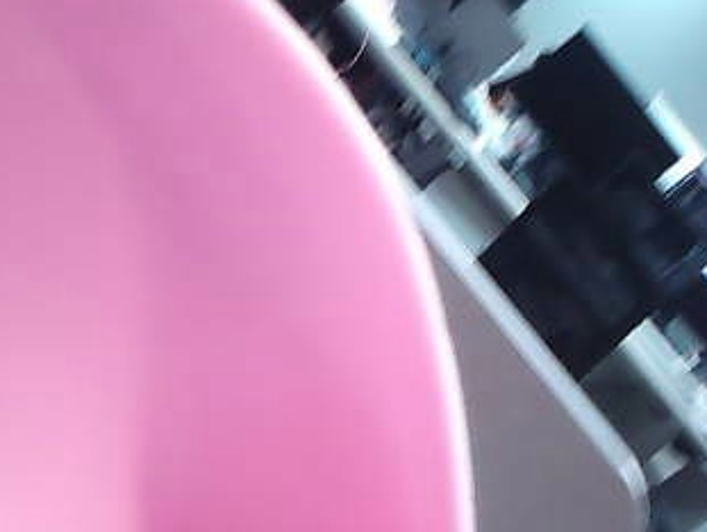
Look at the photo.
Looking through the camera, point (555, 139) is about 3.7 metres away.
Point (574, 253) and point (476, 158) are 0.8 metres apart.
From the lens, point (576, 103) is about 3.6 metres away.
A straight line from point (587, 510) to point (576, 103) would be 3.2 metres long.
